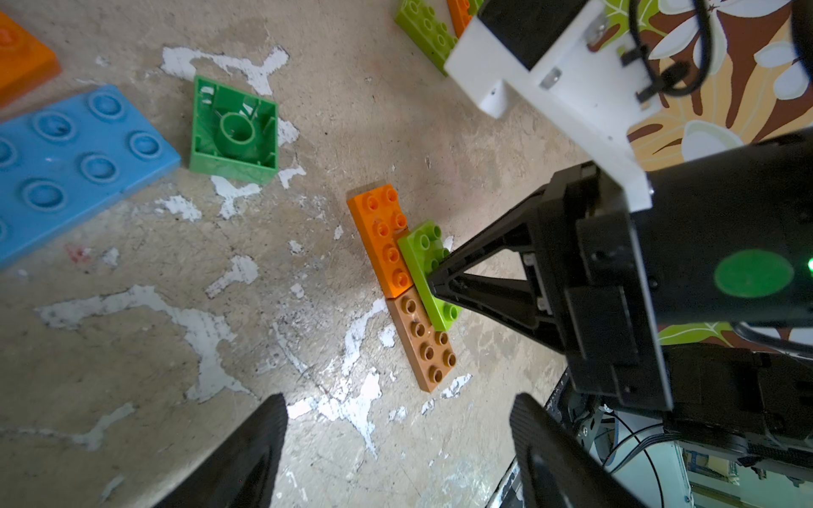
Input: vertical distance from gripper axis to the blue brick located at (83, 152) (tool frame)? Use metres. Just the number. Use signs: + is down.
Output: -0.072
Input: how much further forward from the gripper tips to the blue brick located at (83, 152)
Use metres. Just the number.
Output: 0.041
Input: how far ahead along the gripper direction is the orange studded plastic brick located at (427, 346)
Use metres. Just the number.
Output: 0.078
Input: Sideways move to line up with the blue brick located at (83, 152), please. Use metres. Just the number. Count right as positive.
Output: -0.112
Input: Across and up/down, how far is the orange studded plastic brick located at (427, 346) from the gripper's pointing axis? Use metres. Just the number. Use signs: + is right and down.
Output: (0.016, 0.050)
